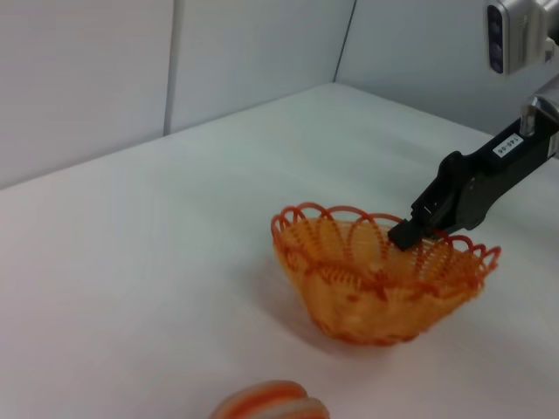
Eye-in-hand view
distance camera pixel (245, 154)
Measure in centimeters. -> 55.7 cm
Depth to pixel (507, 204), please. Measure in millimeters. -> 575 mm
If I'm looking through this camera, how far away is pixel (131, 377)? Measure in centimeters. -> 28.2 cm
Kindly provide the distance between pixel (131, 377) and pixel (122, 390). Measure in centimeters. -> 0.9 cm
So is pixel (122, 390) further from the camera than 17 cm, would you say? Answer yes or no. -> yes
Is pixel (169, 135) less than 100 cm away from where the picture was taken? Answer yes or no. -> yes
